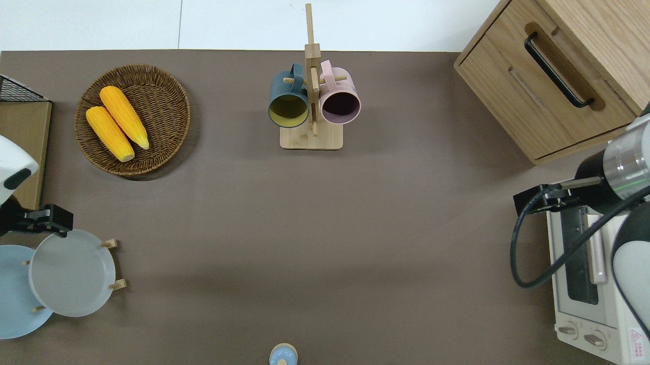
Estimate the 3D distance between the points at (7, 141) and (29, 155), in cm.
3.1
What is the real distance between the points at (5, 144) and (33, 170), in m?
0.043
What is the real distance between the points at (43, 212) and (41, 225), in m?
0.041
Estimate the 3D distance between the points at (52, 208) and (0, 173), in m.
0.103
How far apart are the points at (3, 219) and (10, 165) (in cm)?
7.8
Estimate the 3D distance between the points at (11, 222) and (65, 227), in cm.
7.4
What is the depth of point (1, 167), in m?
0.418
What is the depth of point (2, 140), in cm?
43.5
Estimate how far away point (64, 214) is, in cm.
53.2
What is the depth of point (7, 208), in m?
0.452
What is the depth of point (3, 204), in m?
0.444
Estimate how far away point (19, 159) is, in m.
0.431
